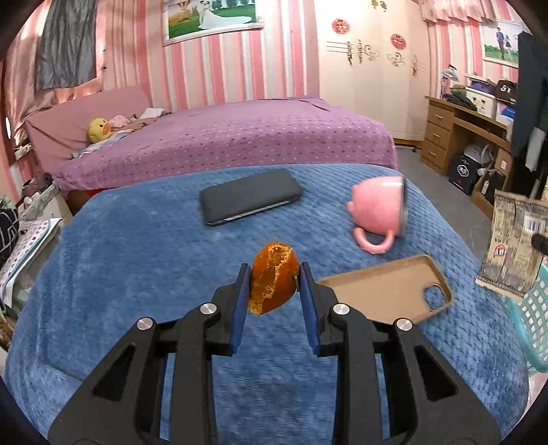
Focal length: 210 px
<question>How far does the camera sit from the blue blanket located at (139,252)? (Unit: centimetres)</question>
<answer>approx. 24.6 centimetres</answer>
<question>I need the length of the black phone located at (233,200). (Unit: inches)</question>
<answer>approx. 6.1 inches</answer>
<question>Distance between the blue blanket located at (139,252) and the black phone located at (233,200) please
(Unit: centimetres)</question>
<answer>approx. 15.8 centimetres</answer>
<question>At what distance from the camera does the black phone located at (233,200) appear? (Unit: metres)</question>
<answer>approx. 0.311 metres</answer>
